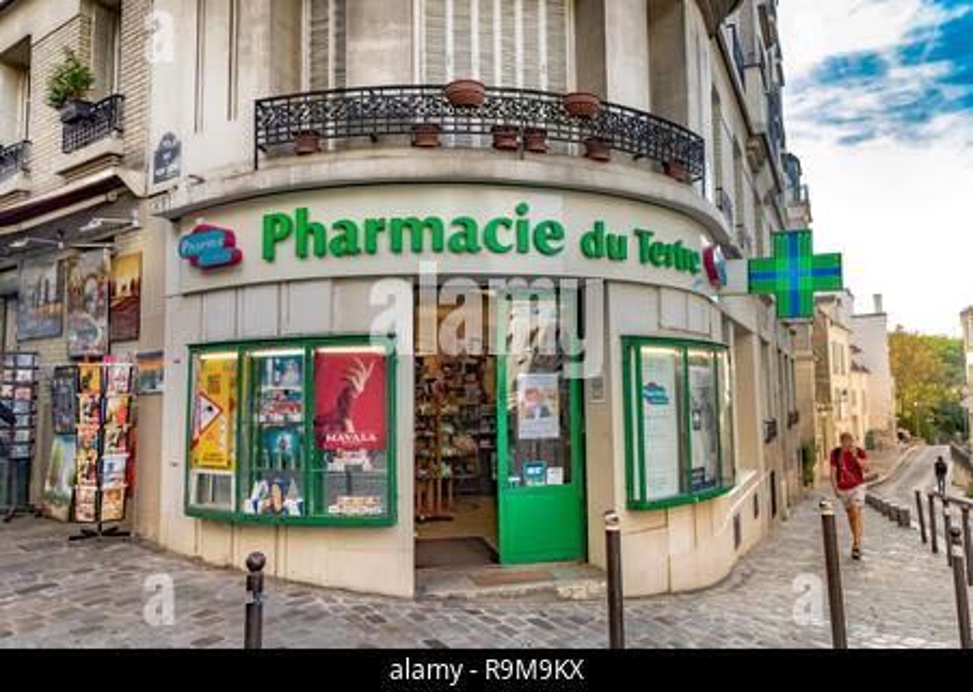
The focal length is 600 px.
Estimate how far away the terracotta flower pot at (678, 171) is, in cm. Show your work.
Endpoints: (662, 164), (692, 180)
Physical size ≈ 40.4 cm
Size in pixels = sqrt((692 - 662)^2 + (180 - 164)^2) = 34 px
Depth = focal length * physical size / size in pixels = 600 * 40.4 / 34 = 712.9 cm
